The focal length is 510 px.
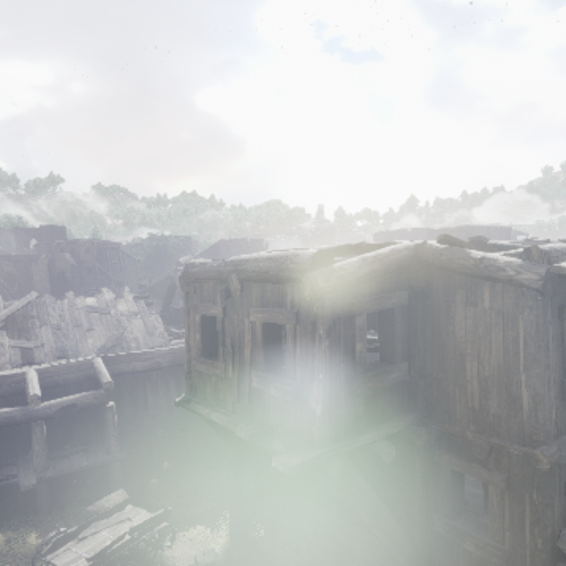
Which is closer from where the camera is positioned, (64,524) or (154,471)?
(64,524)

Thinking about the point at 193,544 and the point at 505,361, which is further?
the point at 193,544

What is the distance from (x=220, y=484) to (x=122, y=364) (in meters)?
6.16

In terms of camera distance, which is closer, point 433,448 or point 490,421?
point 490,421

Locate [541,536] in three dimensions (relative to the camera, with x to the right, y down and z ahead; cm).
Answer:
(389, 383, 702)

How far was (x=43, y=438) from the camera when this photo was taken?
17.1 metres

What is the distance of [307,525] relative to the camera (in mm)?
11405

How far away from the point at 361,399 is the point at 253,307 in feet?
8.29

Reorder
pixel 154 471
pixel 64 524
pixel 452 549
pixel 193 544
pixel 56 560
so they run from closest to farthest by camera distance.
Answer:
pixel 452 549 < pixel 56 560 < pixel 193 544 < pixel 64 524 < pixel 154 471

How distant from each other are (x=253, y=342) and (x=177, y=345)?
1384 cm

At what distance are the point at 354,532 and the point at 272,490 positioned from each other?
3.03 m

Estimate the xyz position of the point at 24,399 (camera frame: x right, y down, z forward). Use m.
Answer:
(-9.38, 4.36, 18.90)

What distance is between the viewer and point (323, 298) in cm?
758

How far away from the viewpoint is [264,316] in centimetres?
859

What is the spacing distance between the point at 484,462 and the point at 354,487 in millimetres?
2163

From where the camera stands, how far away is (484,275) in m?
7.79

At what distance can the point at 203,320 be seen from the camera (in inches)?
423

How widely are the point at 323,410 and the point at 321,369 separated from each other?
63cm

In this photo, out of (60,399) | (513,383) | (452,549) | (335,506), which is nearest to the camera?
(513,383)

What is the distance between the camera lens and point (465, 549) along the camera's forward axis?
8.10 meters

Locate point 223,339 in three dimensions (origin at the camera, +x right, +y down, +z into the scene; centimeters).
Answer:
(-113, 115, 997)

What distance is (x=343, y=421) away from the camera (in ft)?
25.4

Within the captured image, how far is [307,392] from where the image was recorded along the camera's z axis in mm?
7777
